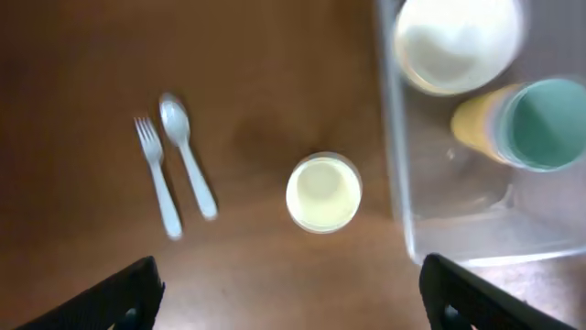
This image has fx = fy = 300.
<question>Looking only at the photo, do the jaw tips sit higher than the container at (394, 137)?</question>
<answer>No.</answer>
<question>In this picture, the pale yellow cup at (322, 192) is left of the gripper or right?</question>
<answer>Right.</answer>
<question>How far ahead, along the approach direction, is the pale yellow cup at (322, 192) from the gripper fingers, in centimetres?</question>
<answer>20cm.</answer>
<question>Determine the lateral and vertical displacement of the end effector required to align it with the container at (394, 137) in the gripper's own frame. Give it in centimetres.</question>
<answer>13cm to the right and 6cm down.</answer>
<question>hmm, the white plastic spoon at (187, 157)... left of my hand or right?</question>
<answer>Left.</answer>
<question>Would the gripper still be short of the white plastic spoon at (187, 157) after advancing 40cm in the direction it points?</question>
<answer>No.</answer>
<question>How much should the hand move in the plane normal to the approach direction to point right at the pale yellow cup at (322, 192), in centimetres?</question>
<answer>3cm to the right and 9cm down.</answer>
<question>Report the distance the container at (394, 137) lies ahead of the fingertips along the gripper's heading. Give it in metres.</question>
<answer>0.28m.</answer>
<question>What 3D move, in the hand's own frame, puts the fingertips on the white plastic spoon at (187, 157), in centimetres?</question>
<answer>14cm to the left, 9cm down and 29cm forward.</answer>
